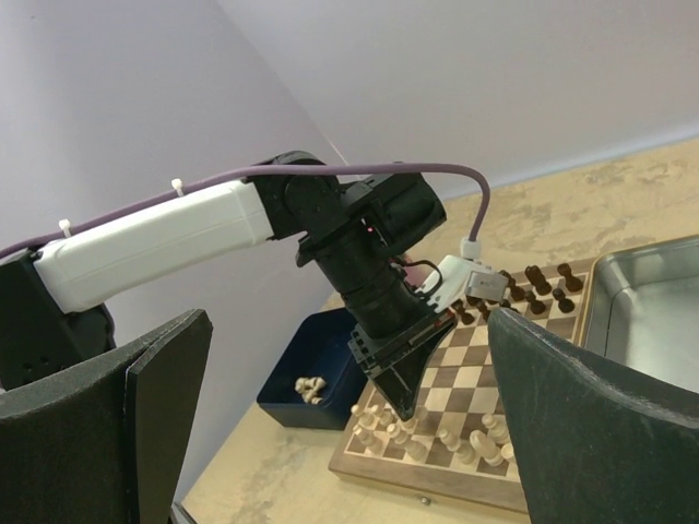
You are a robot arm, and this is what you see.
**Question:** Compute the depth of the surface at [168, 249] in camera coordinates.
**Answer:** approx. 36.7 cm

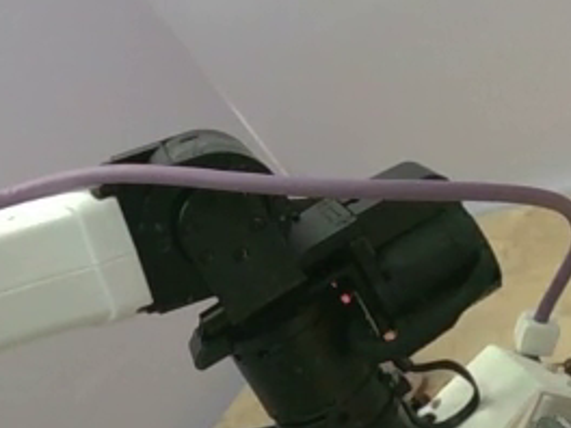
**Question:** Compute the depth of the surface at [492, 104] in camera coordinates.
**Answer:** approx. 87.9 cm

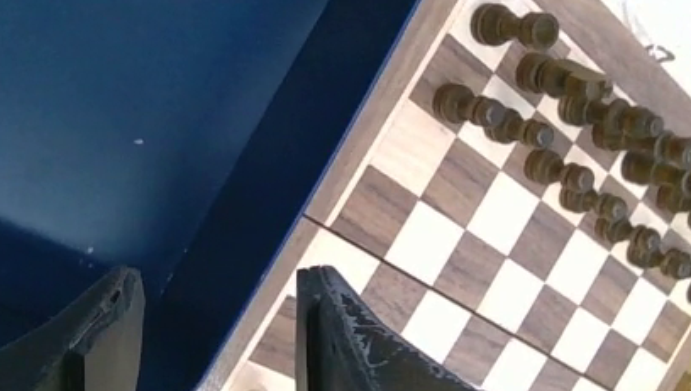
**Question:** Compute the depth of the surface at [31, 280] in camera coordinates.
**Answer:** approx. 25.0 cm

